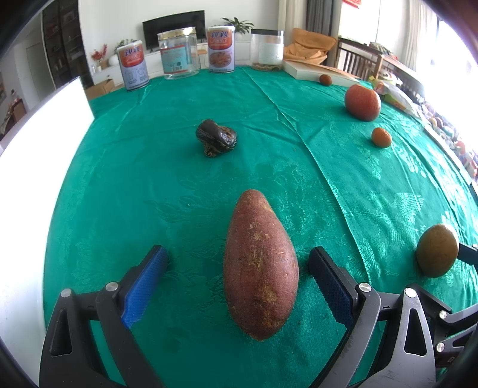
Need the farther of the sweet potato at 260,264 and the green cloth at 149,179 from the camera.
That would be the green cloth.
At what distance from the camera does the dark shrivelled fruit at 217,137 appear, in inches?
Looks like 6.0 in.
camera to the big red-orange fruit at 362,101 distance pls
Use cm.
I'd estimate 21.0 cm.
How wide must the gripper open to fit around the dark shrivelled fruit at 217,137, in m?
0.031 m
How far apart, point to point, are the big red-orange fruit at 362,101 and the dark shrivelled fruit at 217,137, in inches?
9.5 in or so.
